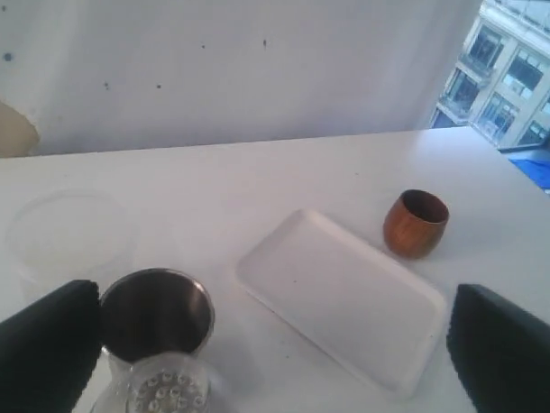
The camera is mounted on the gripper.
Operator: what is distance of the spot at pixel (240, 241) to the camera
Robot: around 58 centimeters
Operator: what is distance of the spot at pixel (542, 99) to the camera
Robot: around 237 centimeters
Operator: what is distance of the spot at pixel (484, 111) to the camera
Robot: around 263 centimeters
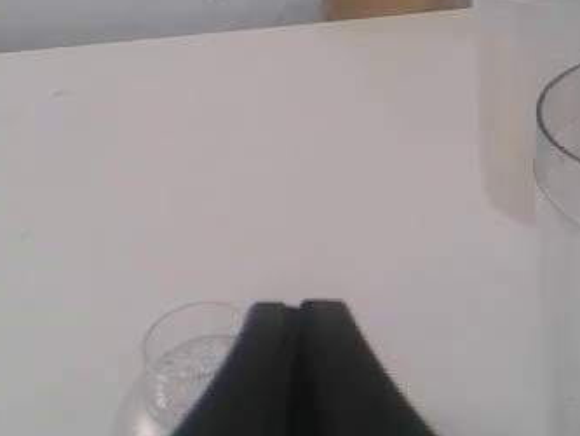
Operator: what is distance of the spot at pixel (175, 135) to the camera
Robot: around 54 centimeters
Operator: what is distance of the frosted tub @ (573, 37) to the camera
Robot: around 38 centimeters
Operator: what is distance of the spot at pixel (77, 210) to the camera
Robot: around 48 centimeters
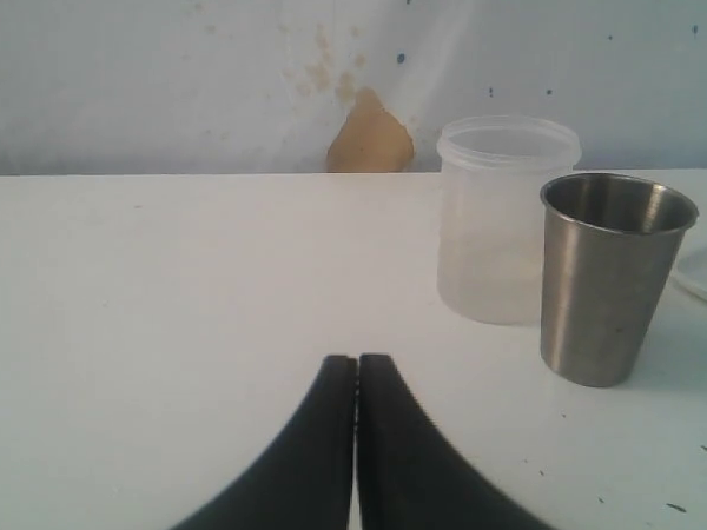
Operator: what is distance of the tumbler @ (608, 276) to the camera
Robot: around 32 centimeters
Operator: what is distance of the tub @ (493, 217) to the camera
Robot: around 39 centimeters
Operator: what is distance of the spot at pixel (581, 277) to the camera
Robot: around 33 centimeters
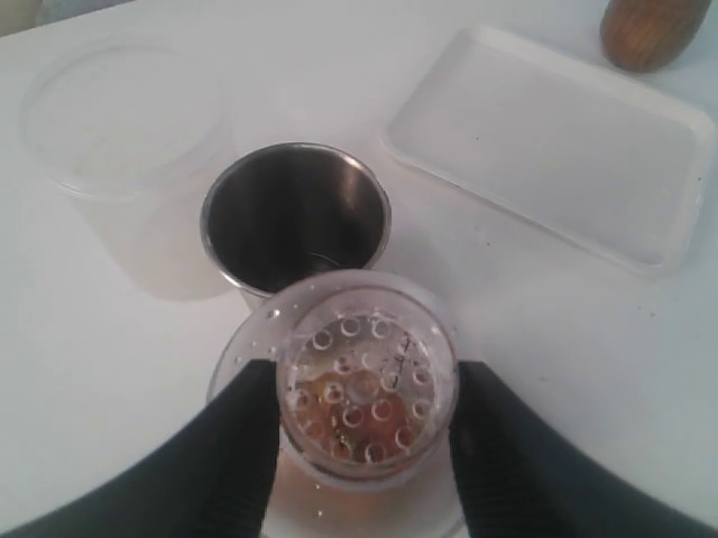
Operator: what is distance of the perforated cap @ (365, 382) to the camera
Robot: around 11 centimeters
Operator: what is distance of the spot at pixel (244, 119) to the camera
Robot: around 45 centimeters
Operator: what is distance of the spot at pixel (594, 415) to the camera
Robot: around 33 centimeters
